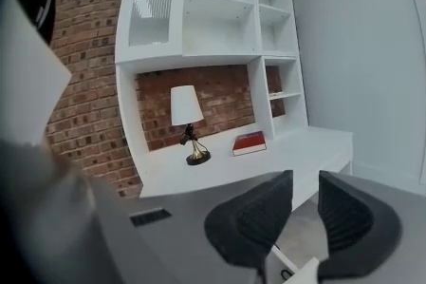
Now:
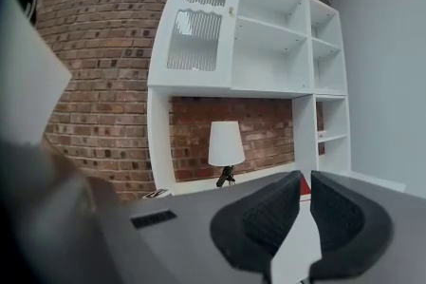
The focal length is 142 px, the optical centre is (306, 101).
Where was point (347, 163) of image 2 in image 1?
[304, 120]
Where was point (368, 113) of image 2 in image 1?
[323, 74]
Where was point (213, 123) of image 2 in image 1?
[172, 90]
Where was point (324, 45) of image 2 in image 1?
[276, 11]
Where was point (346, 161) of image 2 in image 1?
[303, 119]
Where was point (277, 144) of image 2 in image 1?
[238, 108]
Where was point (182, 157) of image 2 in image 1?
[152, 128]
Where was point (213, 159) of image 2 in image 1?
[175, 120]
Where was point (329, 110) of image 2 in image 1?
[285, 72]
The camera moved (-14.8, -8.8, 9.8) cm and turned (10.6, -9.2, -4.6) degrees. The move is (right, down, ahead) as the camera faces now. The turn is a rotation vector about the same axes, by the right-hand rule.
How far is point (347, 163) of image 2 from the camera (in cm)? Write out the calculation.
Same point in image 1: (304, 120)
Lens distortion: too large to triangulate
Estimated depth ≈ 89.8 cm
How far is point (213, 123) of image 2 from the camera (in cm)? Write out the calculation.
Same point in image 1: (172, 90)
Lens distortion: too large to triangulate
Estimated depth ≈ 53.8 cm
